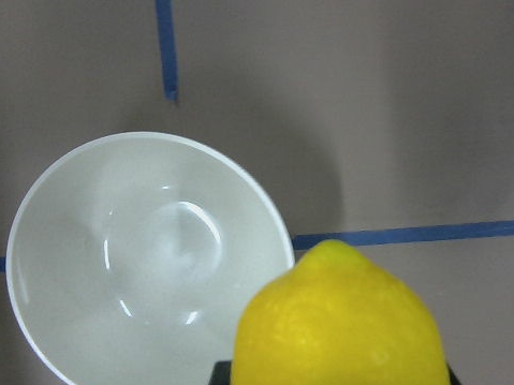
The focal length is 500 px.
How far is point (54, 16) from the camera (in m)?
0.309
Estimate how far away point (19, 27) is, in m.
0.311
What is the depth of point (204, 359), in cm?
30.7
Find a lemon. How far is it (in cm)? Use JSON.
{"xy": [340, 374], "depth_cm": 12.0}
